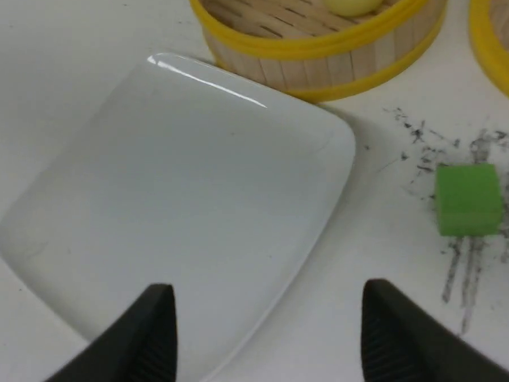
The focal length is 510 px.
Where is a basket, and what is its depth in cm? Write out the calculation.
Pixel: (322, 56)
Endpoints: (204, 37), (434, 37)
Apparent size = 434 - 204 = 230 px
Physical size ≈ 19.3 cm
Depth = focal length · physical size / apparent size = 510 · 19.3 / 230 = 42.8 cm
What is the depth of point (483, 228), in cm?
33.2
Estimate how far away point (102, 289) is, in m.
0.39
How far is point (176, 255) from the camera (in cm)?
39.1
